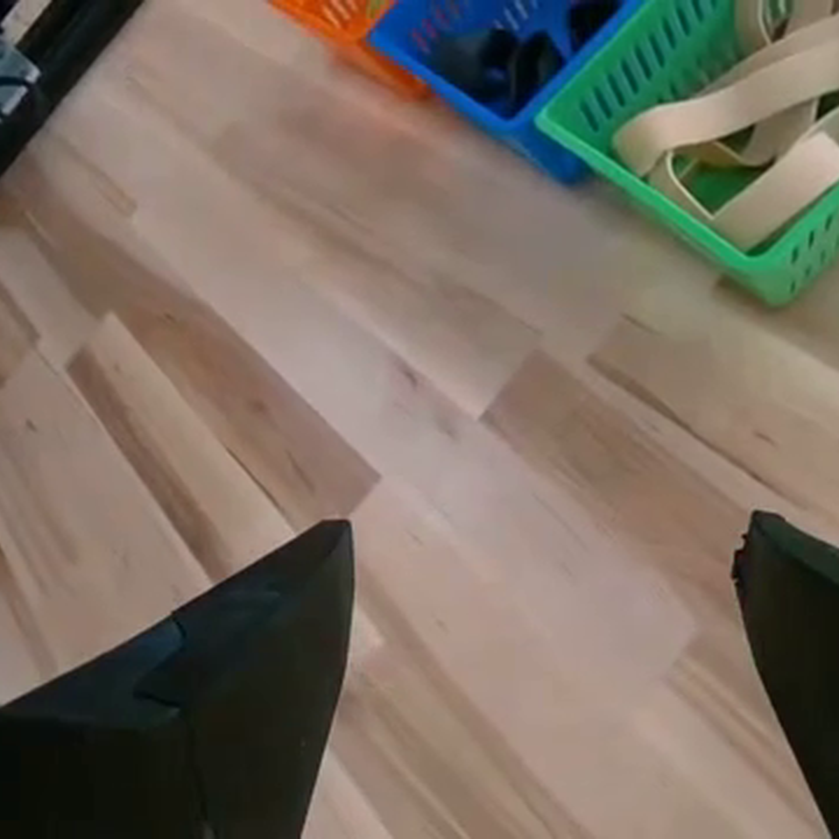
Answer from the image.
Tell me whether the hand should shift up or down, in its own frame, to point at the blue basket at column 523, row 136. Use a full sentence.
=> For pointing at the blue basket at column 523, row 136, the required vertical shift in the gripper's own frame is up.
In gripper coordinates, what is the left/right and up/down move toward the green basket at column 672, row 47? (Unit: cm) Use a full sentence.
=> The alignment correction needed for the green basket at column 672, row 47 in the end effector's frame is 6.1 cm right and 8.9 cm up.
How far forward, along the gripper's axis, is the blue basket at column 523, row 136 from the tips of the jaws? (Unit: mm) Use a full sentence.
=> The blue basket at column 523, row 136 lies ahead of the gripper tips, along the gripper axis, by 210 mm.
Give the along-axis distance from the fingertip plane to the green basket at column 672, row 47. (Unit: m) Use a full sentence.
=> Projected onto the approach axis, the distance from the fingertips to the green basket at column 672, row 47 comes to 0.225 m.
